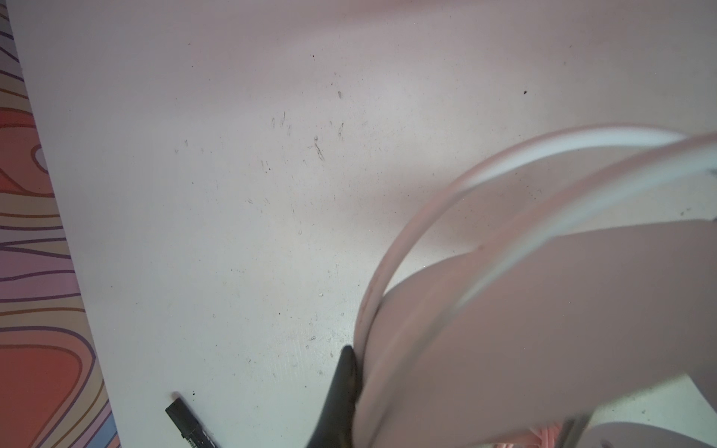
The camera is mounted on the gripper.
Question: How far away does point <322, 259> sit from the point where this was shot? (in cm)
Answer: ~25.8 cm

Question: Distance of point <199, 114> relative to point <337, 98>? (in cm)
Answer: ~14.1 cm

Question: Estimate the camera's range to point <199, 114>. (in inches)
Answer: ~9.9 in

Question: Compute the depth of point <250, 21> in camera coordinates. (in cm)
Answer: ~23.5 cm

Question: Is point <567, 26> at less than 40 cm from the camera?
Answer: Yep

